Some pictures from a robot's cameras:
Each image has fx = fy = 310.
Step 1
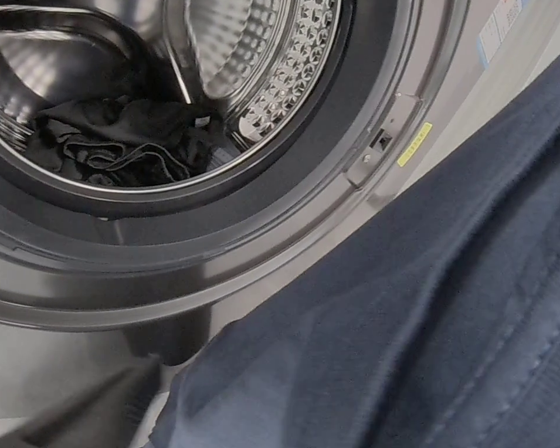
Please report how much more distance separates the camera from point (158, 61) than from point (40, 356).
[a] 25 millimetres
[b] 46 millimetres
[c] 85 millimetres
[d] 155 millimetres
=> [d]
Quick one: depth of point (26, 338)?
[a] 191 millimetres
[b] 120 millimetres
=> [a]
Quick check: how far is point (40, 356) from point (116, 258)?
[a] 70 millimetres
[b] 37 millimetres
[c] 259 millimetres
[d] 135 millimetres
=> [d]
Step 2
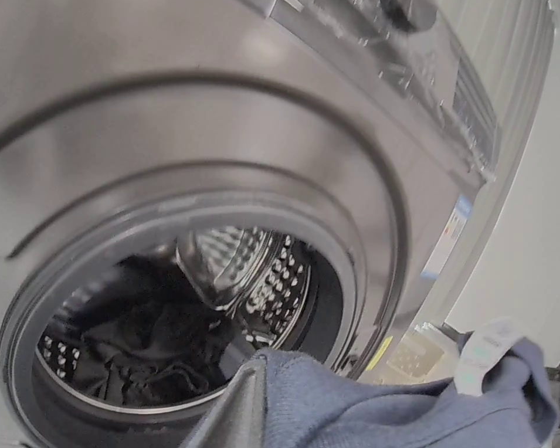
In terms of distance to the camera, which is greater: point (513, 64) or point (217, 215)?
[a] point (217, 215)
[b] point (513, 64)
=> [b]
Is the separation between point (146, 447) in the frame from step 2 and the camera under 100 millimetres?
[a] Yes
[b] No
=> [b]
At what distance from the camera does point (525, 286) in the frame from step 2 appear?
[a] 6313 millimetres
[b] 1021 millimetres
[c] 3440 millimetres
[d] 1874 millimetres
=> [d]
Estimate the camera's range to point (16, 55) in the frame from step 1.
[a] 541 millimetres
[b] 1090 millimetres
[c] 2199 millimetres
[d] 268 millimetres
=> [d]
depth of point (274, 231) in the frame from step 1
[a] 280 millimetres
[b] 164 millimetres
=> [a]
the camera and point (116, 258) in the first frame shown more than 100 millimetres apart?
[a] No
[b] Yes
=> [b]
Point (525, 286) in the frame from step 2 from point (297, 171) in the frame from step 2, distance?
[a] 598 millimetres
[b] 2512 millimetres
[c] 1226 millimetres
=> [b]
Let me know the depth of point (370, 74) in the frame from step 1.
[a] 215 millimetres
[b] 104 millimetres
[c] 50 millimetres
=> [a]
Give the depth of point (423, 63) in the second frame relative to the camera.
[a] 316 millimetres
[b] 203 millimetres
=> [b]
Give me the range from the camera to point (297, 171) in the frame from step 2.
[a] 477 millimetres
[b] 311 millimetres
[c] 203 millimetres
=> [c]
